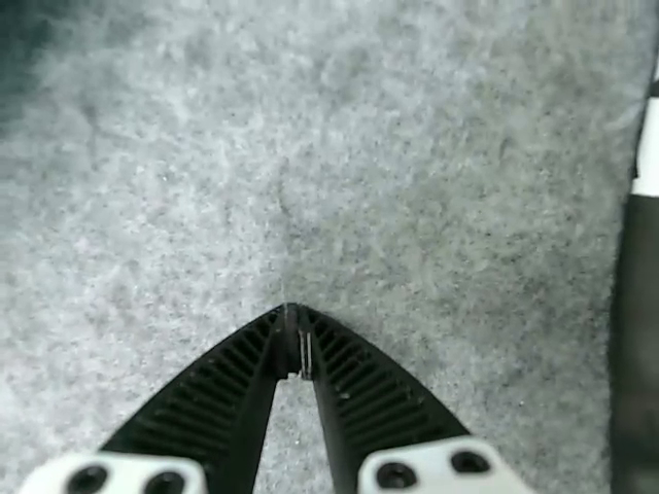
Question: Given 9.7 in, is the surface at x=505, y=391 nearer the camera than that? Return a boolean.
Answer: true

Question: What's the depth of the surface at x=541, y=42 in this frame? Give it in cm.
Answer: 10.9 cm

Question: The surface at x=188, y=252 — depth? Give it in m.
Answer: 0.123 m

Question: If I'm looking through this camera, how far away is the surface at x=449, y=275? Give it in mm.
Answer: 123 mm

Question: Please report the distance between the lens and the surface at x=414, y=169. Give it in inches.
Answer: 4.6 in

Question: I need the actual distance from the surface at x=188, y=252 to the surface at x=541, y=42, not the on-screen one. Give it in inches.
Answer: 3.9 in

